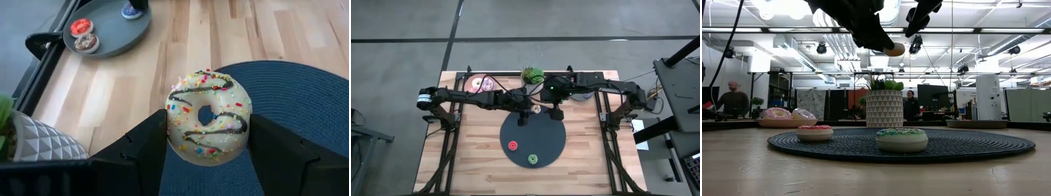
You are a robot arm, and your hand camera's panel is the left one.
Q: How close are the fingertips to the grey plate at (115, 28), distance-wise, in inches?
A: about 15.8 inches
